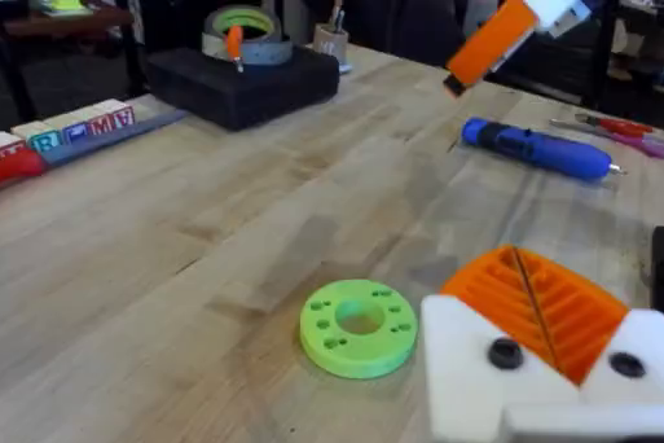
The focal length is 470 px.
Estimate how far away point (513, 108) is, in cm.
85.0
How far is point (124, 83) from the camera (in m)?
2.664
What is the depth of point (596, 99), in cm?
160.2
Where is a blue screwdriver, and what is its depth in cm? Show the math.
Pixel: (540, 147)
Edges: (462, 125), (611, 170)
Size in pixels = √((611 - 462)² + (170 - 125)²) = 156 px
True size ≈ 20.9 cm
Depth = focal length · true size / size in pixels = 470 · 20.9 / 156 = 63.0 cm
